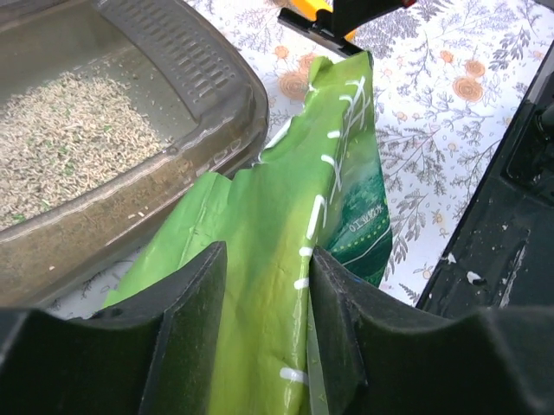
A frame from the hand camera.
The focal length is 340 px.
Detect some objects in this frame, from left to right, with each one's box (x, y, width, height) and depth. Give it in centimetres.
brown plastic litter box: [0, 0, 267, 306]; 28.1 cm
litter pellet: [0, 73, 163, 157]; 32.3 cm

